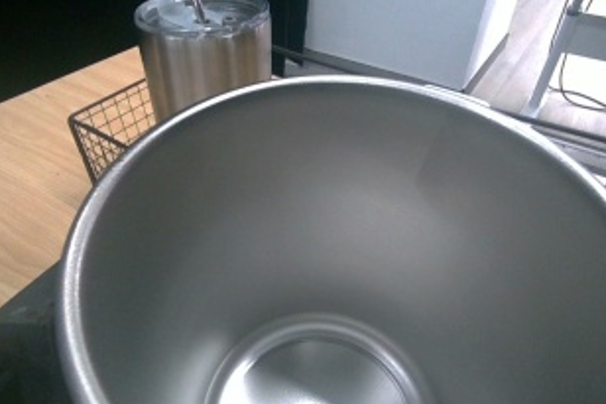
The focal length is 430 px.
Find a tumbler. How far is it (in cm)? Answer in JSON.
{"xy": [203, 48], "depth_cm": 25.3}
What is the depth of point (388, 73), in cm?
188.9
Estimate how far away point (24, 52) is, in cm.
91.5
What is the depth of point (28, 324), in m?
0.061
